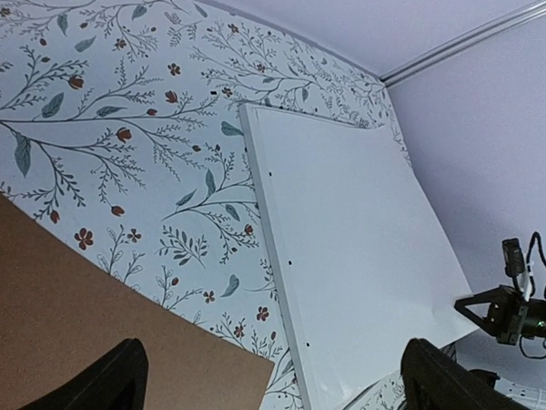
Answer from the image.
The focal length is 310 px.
Compare the spot at pixel 296,351 with the spot at pixel 32,192: which one is closer to the camera?
spot at pixel 32,192
Can you measure the spot at pixel 32,192 to the spot at pixel 73,384 in cm? Digits only.
20.8
Range to the spot at pixel 471,223 in cm? Digits only.
65.0
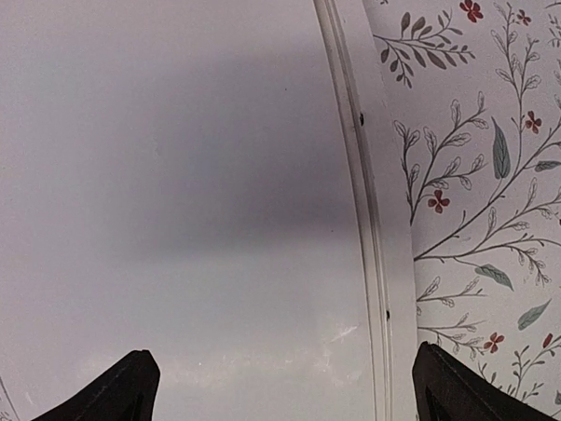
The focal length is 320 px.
Can you measure the spot at pixel 47,52 to the spot at pixel 206,140 in cm? Digits only.
14.4
Range to the spot at pixel 47,52 in cm? Digits only.
16.0
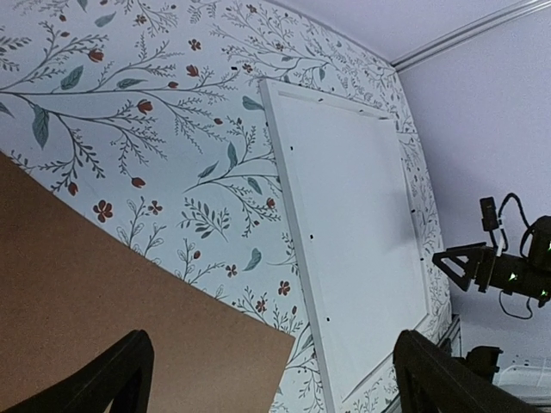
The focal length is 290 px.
Can you measure the spot at pixel 362,128 to the spot at pixel 146,74 in cm? Digits only.
36.5
Range to the spot at pixel 235,116 in cm? Digits only.
31.4
